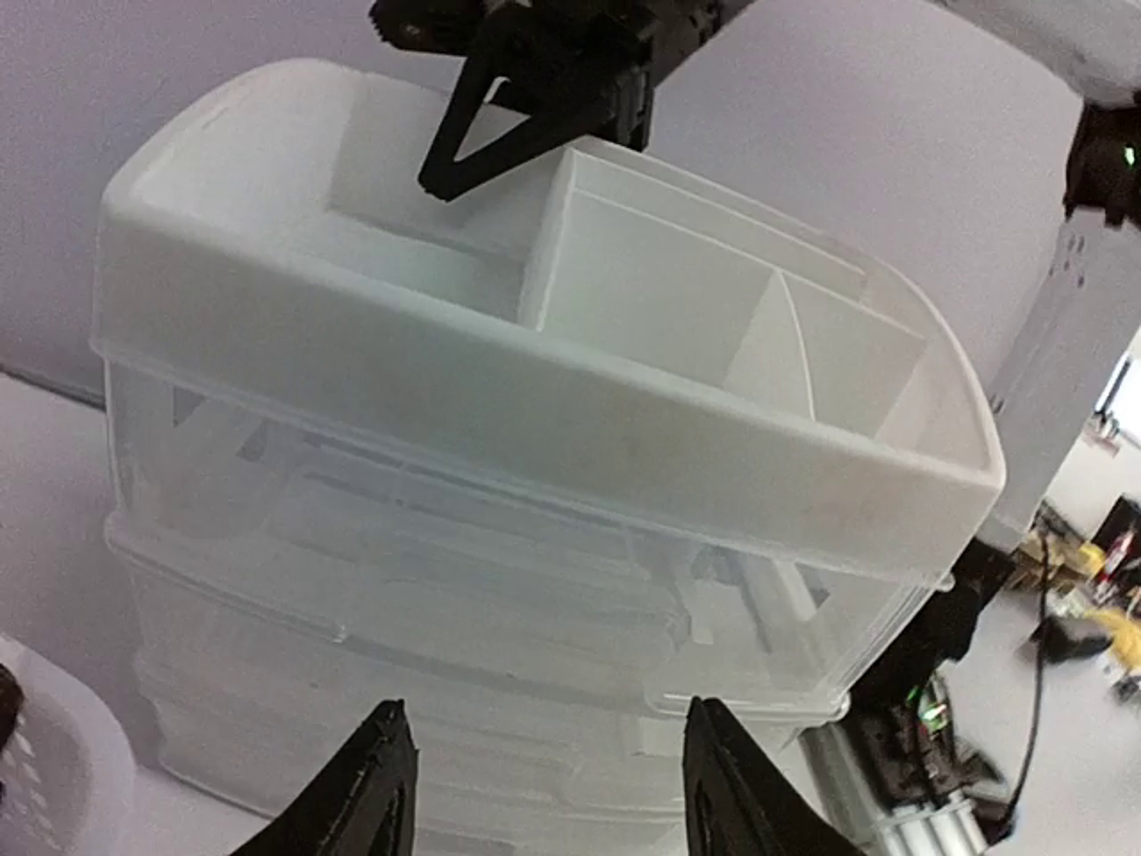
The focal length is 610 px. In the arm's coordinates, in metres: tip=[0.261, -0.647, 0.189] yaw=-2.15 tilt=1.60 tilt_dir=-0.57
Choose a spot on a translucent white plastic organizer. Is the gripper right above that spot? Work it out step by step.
Translucent white plastic organizer: pixel (583, 436)
Where the gripper would land: below the image
Error right in the image ≈ -0.007 m
Error up in the image ≈ 0.038 m
Image right, in the arm's axes = (cos(yaw), sin(yaw)) = (cos(-2.15), sin(-2.15)) = (-0.547, -0.837)
Image up, in the arm's axes = (-sin(yaw), cos(yaw)) = (0.837, -0.547)
Move = error right × image right + error up × image up = -0.007 × (-0.547, -0.837) + 0.038 × (0.837, -0.547) = (0.036, -0.015) m
Target = tip + move = (0.261, -0.647) + (0.036, -0.015) = (0.297, -0.662) m
Distance to move = √(0.036² + (-0.015)²) = 0.039 m
Lined up (within 0.02 m)? 0.039 ≥ 0.02, so no
